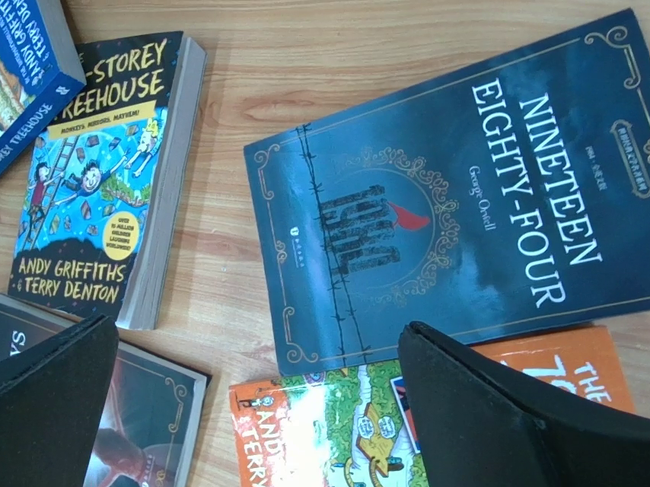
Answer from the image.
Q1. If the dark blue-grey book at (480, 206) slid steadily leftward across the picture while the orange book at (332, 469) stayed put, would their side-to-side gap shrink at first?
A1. Yes

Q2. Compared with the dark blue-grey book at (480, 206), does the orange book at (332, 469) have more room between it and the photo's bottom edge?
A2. No

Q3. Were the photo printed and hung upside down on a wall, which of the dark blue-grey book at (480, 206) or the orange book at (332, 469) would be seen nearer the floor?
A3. The dark blue-grey book

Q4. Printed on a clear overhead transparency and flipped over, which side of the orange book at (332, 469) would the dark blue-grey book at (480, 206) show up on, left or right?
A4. Left

